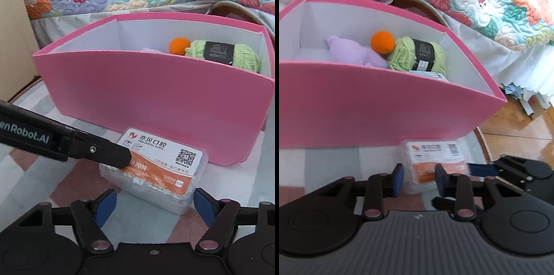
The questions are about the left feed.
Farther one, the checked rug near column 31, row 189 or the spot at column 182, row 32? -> The spot at column 182, row 32
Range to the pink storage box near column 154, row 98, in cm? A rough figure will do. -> About 16 cm
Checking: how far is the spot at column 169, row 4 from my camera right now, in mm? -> About 321 mm
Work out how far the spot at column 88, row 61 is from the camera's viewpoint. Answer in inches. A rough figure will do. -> About 7 in
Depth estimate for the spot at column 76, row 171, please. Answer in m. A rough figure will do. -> About 0.20 m
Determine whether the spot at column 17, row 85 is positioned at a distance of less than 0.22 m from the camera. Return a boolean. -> False
